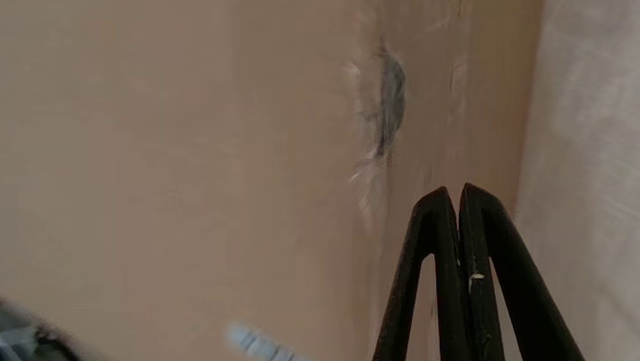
(1) How far is the box wall @ (111, 126) from me, looking through this camera?
Solution: 20.7 cm
(2) Compare the depth of the surface at (94, 200) and the surface at (192, 166). Which is farther?
Solution: the surface at (94, 200)
(3) Report the depth difference of the surface at (542, 153) with respect to the surface at (26, 69).
Solution: 4.6 cm
